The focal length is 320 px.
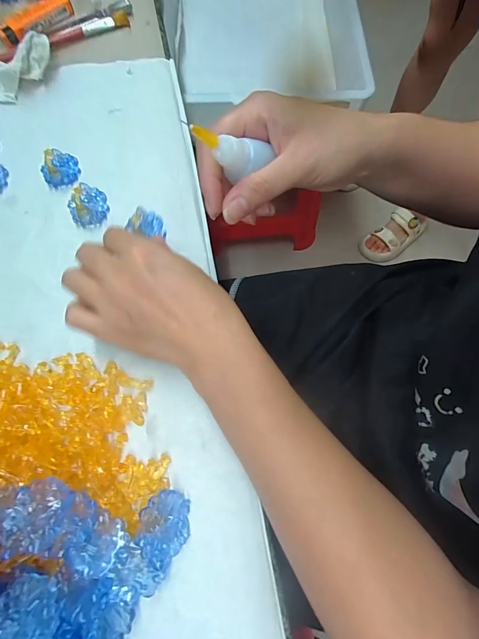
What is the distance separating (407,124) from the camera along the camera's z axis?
0.673ft

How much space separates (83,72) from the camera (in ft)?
1.025

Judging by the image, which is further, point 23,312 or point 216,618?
point 23,312

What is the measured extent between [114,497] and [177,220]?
0.671 feet

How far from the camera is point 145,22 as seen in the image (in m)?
0.330

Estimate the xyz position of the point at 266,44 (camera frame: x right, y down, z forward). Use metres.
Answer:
(0.066, -0.663, 0.768)

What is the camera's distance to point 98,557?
179 millimetres

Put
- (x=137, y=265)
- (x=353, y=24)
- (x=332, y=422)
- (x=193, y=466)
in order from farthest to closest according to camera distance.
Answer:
(x=353, y=24) → (x=332, y=422) → (x=193, y=466) → (x=137, y=265)

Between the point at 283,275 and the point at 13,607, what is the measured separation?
1.170ft

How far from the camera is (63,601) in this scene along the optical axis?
0.168 m

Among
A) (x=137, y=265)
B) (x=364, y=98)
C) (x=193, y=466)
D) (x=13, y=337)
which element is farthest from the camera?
(x=364, y=98)

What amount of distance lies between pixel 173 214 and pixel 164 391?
0.469 ft

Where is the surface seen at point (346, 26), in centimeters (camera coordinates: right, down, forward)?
(24.6, -66.9, 72.9)

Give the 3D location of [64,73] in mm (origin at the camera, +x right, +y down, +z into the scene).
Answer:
(-172, -242, 313)

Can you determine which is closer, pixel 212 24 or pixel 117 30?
pixel 117 30

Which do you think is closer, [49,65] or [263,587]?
[263,587]

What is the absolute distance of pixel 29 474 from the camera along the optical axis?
189mm

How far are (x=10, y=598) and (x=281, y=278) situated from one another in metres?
0.348

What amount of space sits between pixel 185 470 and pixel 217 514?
0.033m

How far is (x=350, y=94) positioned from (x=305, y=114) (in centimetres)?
40.2

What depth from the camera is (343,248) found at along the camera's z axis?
66.0 cm

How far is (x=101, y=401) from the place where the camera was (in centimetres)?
21.8

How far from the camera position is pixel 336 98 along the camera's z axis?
1.623 ft
